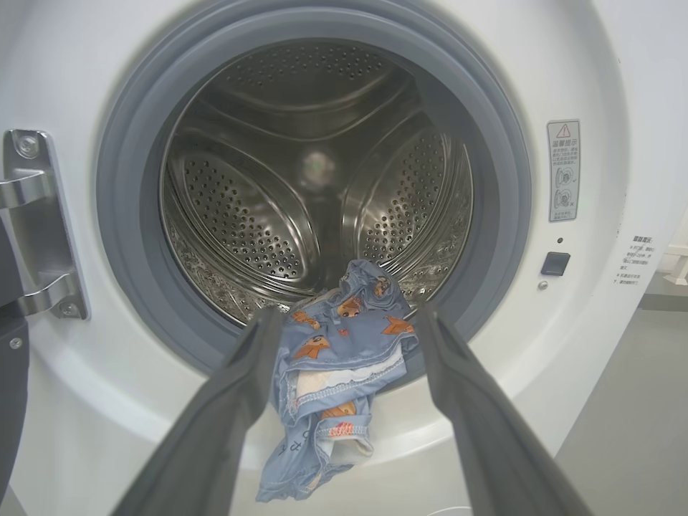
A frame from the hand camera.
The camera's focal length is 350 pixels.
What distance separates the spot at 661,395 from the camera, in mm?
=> The spot at 661,395 sits about 788 millimeters away.
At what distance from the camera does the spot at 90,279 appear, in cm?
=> Somewhere near 26.2 centimeters.
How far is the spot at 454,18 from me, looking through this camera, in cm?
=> It's about 20.9 centimeters away.
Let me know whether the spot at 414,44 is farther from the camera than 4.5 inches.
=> Yep
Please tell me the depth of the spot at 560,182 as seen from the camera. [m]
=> The camera is 0.269 meters from the spot at 560,182.
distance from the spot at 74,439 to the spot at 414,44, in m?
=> 0.420 meters or so.
